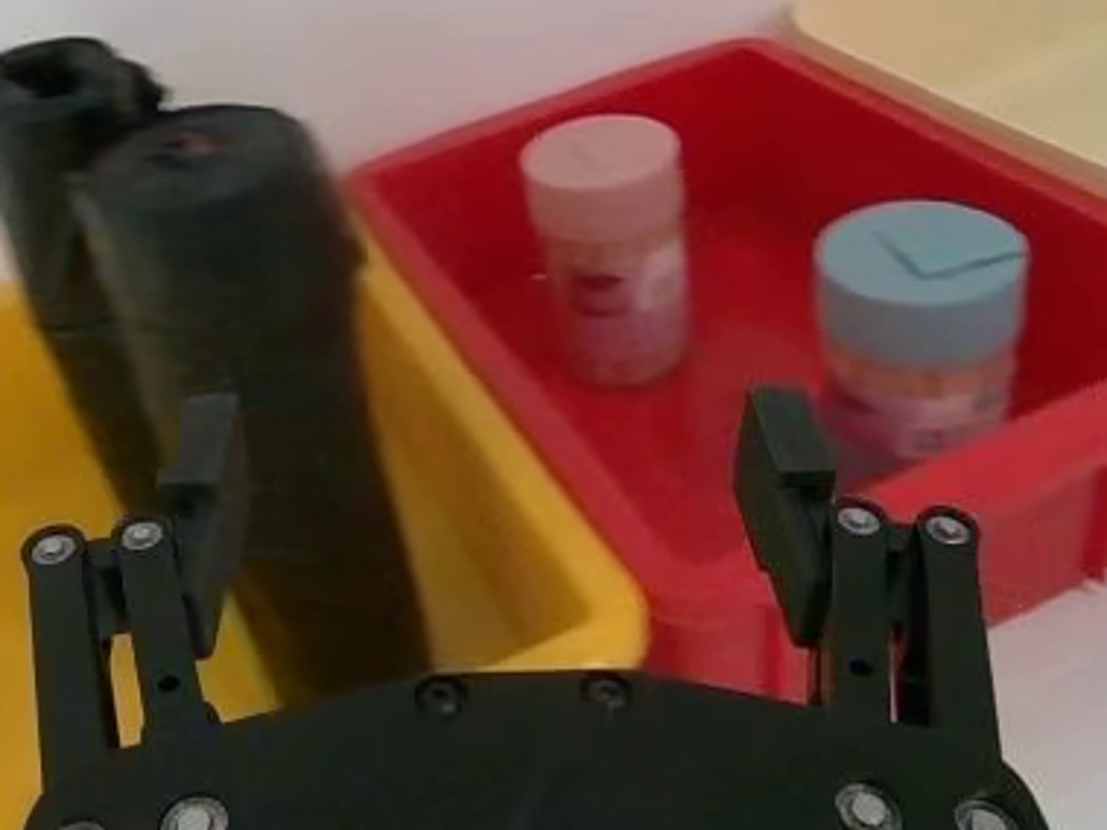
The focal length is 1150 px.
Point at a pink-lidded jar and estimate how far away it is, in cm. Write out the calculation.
Position in the image: (600, 173)
Edges: (597, 118), (619, 383)
Apparent size = √((619 − 597)² + (383 − 118)²) = 266 px
Physical size ≈ 9.3 cm
Depth = focal length × physical size / apparent size = 1150 × 9.3 / 266 = 40.2 cm
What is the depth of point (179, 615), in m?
0.14
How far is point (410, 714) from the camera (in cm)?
11.6
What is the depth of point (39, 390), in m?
0.41
